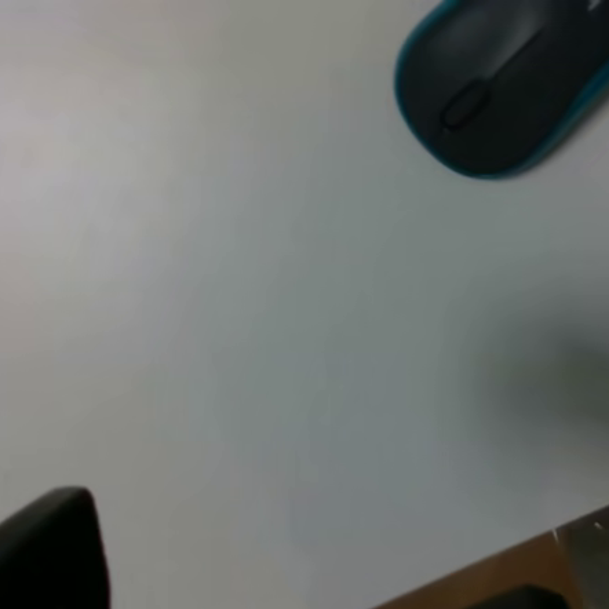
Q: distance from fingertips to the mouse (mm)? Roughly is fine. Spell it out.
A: one hundred eighty-seven millimetres
